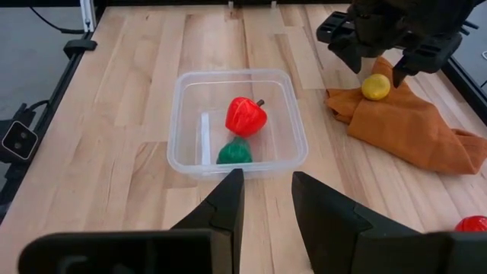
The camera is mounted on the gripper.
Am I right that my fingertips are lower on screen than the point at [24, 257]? no
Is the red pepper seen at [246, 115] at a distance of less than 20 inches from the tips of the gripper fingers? yes
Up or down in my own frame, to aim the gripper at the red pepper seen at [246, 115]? down
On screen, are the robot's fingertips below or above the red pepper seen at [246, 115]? below
